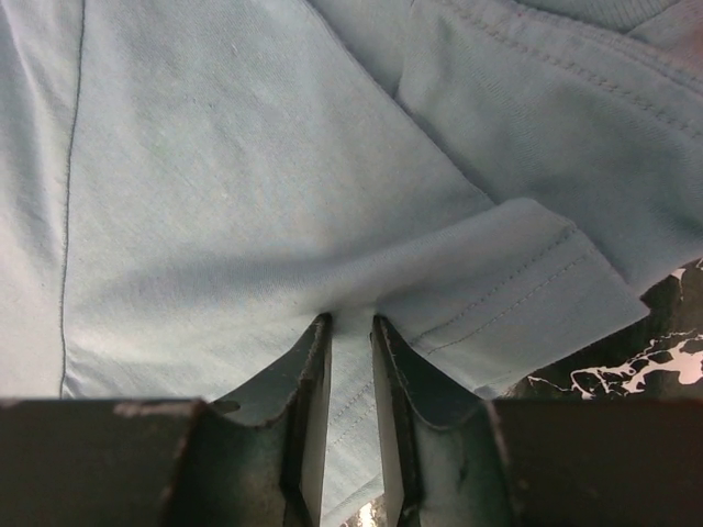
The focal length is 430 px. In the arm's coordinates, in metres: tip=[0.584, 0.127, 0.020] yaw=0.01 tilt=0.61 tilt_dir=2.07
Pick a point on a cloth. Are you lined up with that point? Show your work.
Cloth: at (227, 172)
Spot straight below the gripper: (352, 322)
Gap right in the picture ≈ -0.044 m
Gap up in the picture ≈ 0.050 m
Picture right, in the arm's axes = (cos(yaw), sin(yaw)) = (cos(0.01), sin(0.01)) = (1.000, 0.010)
Picture up, in the arm's axes = (-sin(yaw), cos(yaw)) = (-0.010, 1.000)
Move = gap right * picture right + gap up * picture up = -0.044 * (1.000, 0.010) + 0.050 * (-0.010, 1.000) = (-0.044, 0.050) m
Target = tip + move = (0.584, 0.127) + (-0.044, 0.050) = (0.540, 0.177) m
Distance to move = sqrt((-0.044)^2 + 0.050^2) = 0.067 m
Lined up (within 0.02 m)? 0.067 >= 0.02, so no
